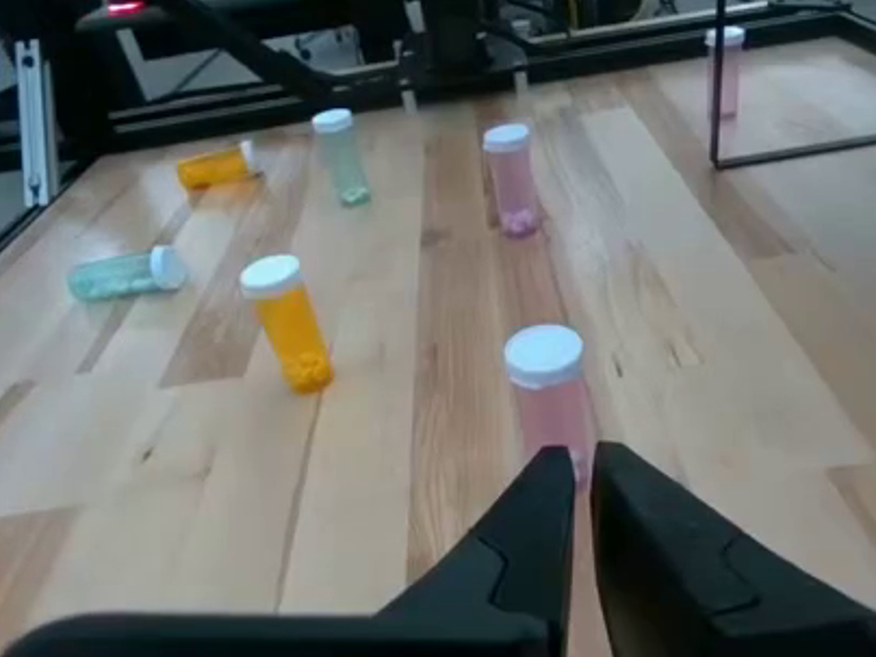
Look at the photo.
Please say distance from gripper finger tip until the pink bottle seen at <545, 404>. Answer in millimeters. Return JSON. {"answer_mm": 123}
